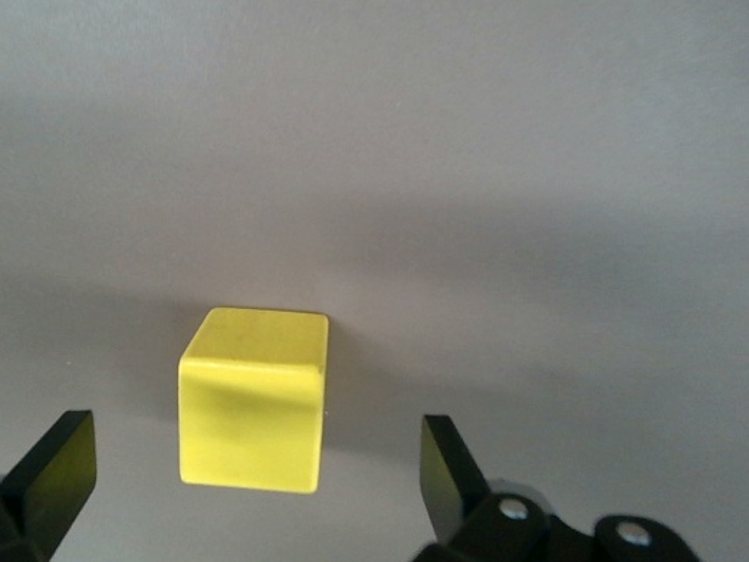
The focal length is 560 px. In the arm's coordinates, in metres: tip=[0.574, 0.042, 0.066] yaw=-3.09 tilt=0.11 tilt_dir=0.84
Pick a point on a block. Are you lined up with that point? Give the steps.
Block: at (253, 417)
Spot straight below the gripper: (272, 390)
Gap right in the image ≈ -0.007 m
Gap up in the image ≈ -0.011 m
Image right, in the arm's axes = (cos(yaw), sin(yaw)) = (cos(-3.09), sin(-3.09)) = (-0.999, -0.052)
Image up, in the arm's axes = (-sin(yaw), cos(yaw)) = (0.052, -0.999)
Move = gap right * image right + gap up * image up = -0.007 * (-0.999, -0.052) + (-0.011) * (0.052, -0.999) = (0.006, 0.011) m
Target = tip + move = (0.574, 0.042) + (0.006, 0.011) = (0.580, 0.053) m
Length of the move = sqrt(0.006^2 + 0.011^2) = 0.013 m
Lined up (within 0.02 m)? 0.013 < 0.02, so yes
